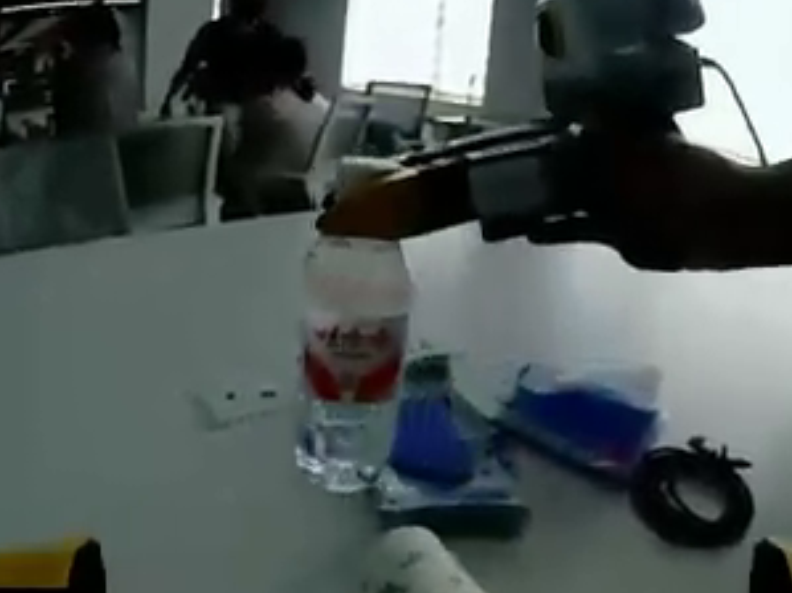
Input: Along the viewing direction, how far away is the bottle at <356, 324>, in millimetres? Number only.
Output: 260
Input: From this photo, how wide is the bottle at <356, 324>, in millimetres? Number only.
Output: 50
